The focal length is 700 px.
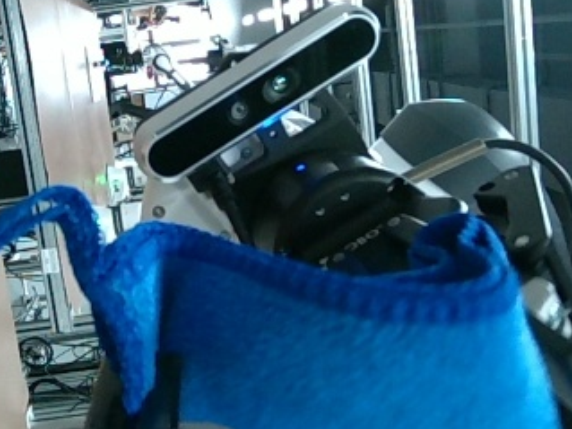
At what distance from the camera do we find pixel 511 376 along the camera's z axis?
167mm

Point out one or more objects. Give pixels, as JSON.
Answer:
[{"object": "thread tag", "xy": [27, 223]}]

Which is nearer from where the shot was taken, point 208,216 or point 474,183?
point 208,216

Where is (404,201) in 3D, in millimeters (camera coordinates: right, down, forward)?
(53, -6, 331)

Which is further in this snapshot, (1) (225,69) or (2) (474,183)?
(2) (474,183)

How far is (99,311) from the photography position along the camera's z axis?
0.135 metres

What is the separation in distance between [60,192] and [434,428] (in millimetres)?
95

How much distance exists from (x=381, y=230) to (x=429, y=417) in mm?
178

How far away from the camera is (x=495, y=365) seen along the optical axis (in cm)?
16.4

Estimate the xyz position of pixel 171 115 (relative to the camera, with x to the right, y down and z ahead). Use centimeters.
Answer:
(-5.7, -4.8, 33.5)

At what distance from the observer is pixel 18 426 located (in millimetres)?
1430

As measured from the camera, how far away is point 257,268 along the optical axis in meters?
0.154

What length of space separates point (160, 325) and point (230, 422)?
0.025 metres

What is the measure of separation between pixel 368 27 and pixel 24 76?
1956 millimetres

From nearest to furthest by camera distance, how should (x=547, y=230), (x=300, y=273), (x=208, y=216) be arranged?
(x=300, y=273)
(x=547, y=230)
(x=208, y=216)

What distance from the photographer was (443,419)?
16.0 centimetres

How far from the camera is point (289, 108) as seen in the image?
0.342 metres

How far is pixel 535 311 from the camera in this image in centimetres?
24.4
